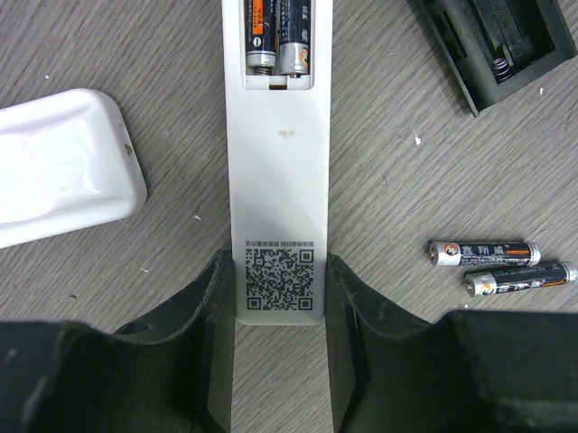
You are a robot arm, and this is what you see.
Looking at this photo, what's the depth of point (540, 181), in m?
Depth: 0.143 m.
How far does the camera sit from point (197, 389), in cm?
Its depth is about 7.1 cm.
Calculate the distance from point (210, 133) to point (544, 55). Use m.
About 0.124 m apart.
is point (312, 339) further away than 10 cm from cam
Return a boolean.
true
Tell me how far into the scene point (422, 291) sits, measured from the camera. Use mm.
I'd estimate 156 mm.
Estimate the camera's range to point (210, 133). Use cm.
About 14.0 cm from the camera.
